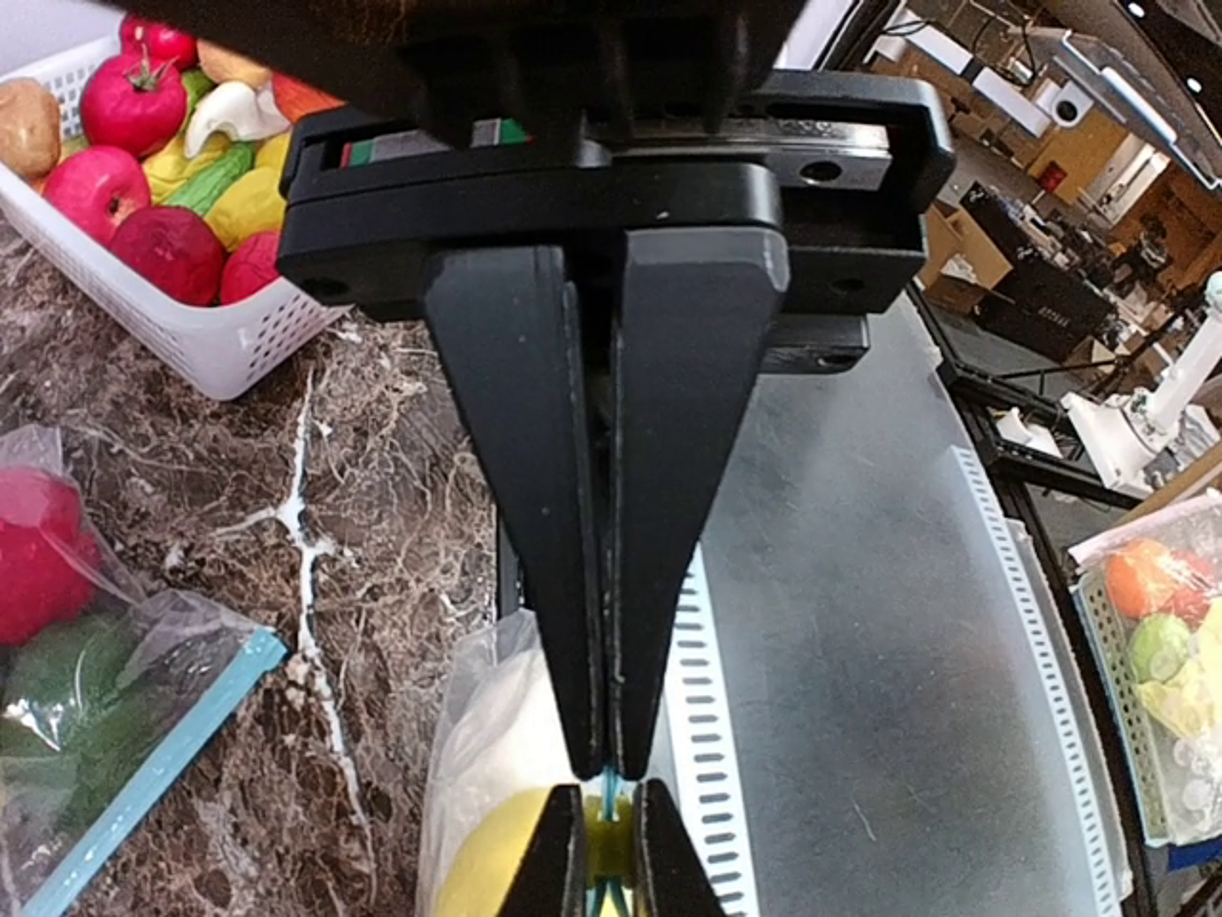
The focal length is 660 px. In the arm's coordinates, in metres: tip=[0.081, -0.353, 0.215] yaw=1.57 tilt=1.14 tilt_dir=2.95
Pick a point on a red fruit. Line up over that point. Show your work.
Red fruit: at (48, 549)
Spot straight below the gripper: (610, 808)
Error right in the image ≈ -0.174 m
Error up in the image ≈ 0.077 m
Image right, in the arm's axes = (cos(yaw), sin(yaw)) = (cos(1.57), sin(1.57)) = (0.001, 1.000)
Image up, in the arm's axes = (-sin(yaw), cos(yaw)) = (-1.000, 0.001)
Move = error right * image right + error up * image up = -0.174 * (0.001, 1.000) + 0.077 * (-1.000, 0.001) = (-0.077, -0.174) m
Target = tip + move = (0.081, -0.353) + (-0.077, -0.174) = (0.004, -0.527) m
Length of the move = sqrt((-0.077)^2 + (-0.174)^2) = 0.190 m
Lined up before the move (within 0.02 m)? 0.190 >= 0.02, so no
